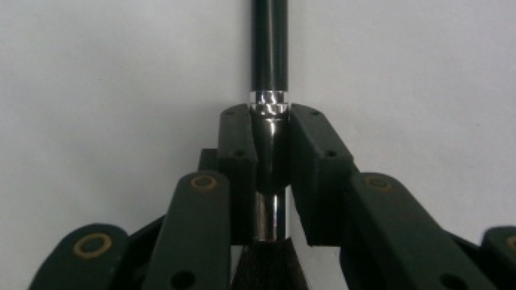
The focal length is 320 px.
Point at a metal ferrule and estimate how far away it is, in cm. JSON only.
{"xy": [268, 104], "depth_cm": 8.8}
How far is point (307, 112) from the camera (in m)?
0.088
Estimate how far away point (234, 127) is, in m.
0.084
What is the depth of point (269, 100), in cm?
8.8
